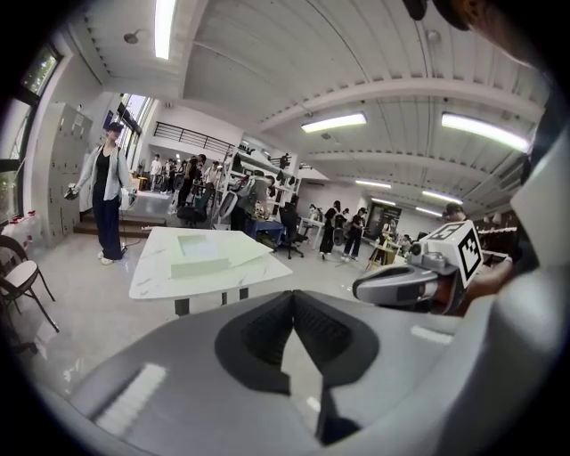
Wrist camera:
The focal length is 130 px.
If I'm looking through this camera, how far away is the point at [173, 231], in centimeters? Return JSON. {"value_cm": 76.1}
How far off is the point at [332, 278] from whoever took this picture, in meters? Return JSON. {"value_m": 2.368}
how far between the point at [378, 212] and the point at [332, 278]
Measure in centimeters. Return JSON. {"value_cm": 469.5}
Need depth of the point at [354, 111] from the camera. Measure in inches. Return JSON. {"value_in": 66.6}
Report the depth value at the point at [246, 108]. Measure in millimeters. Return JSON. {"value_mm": 2270}
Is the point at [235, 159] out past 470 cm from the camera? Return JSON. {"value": false}
